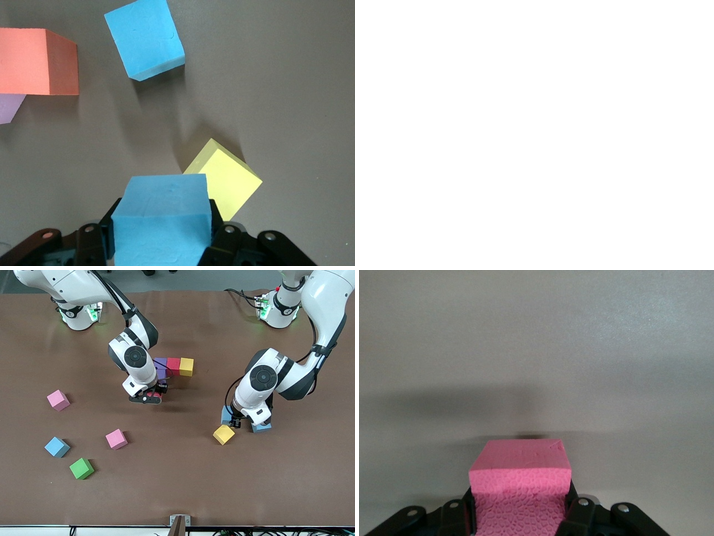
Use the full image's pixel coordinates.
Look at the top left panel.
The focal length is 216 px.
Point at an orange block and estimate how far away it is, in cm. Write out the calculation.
Position in the image: (33, 61)
Endpoints: (39, 28), (39, 94)
Size in the image = 94 - 28 = 66 px
Real size ~ 6.2 cm
Depth = focal length * real size / size in the image = 216 * 6.2 / 66 = 20.3 cm
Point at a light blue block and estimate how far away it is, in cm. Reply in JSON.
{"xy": [164, 205], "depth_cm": 13.0}
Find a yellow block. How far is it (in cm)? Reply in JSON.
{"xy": [224, 186], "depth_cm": 22.6}
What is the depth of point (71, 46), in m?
0.248
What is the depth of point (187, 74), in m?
0.264
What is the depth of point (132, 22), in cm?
19.9
